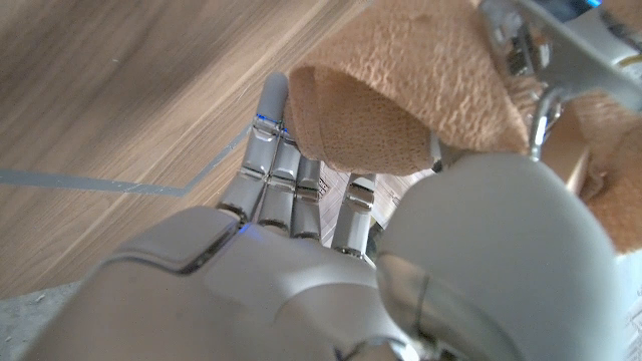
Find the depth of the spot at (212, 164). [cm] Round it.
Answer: 40cm
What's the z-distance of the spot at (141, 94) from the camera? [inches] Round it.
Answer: 9in
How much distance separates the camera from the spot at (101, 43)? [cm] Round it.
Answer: 18cm
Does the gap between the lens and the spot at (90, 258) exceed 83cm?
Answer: Nope
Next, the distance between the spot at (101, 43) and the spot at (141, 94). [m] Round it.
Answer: 0.05m
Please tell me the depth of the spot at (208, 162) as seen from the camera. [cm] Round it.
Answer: 38cm
